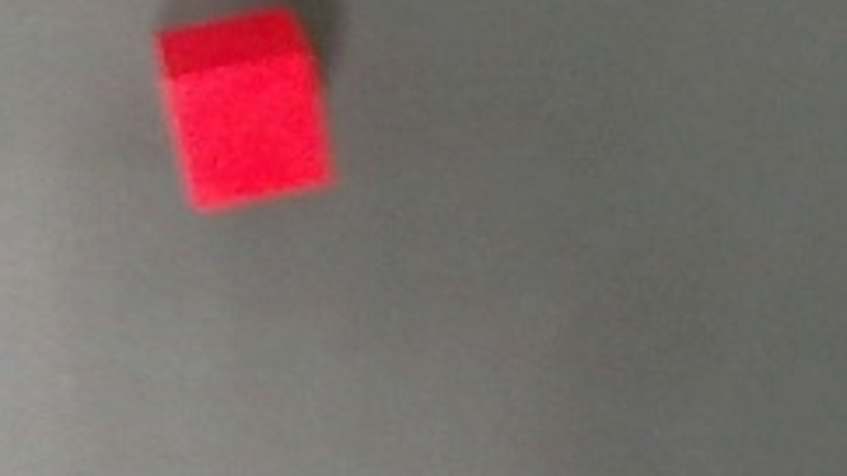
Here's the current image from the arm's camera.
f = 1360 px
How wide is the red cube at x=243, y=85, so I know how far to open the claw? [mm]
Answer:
My estimate is 36 mm.
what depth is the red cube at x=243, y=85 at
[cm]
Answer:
Depth: 31.8 cm.
